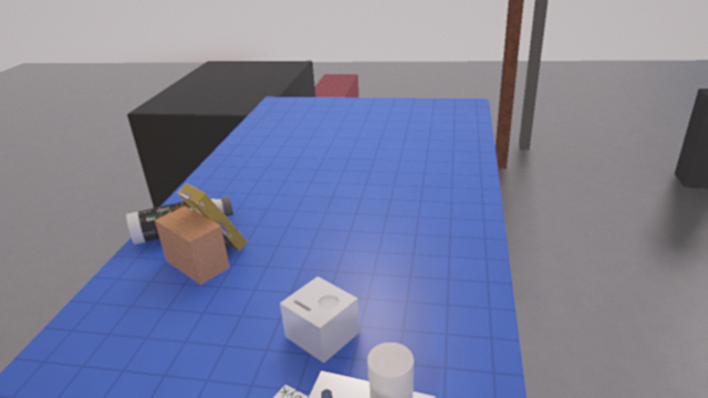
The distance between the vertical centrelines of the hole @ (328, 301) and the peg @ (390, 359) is 158 millimeters.
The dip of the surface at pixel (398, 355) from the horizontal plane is 0 degrees.
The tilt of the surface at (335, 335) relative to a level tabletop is 90 degrees.
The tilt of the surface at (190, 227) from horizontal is 0 degrees.
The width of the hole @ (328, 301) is 22 millimeters.
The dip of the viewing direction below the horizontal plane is 30 degrees.
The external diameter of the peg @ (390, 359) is 34 millimeters.
